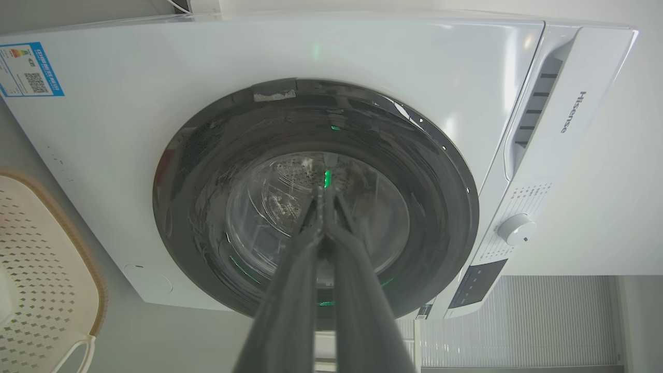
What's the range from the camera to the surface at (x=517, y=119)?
Estimated at 32.6 cm.

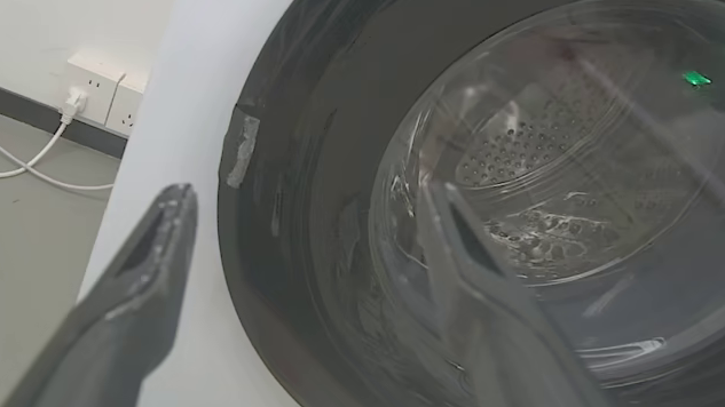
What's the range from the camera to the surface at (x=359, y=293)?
Estimated at 41.6 cm.

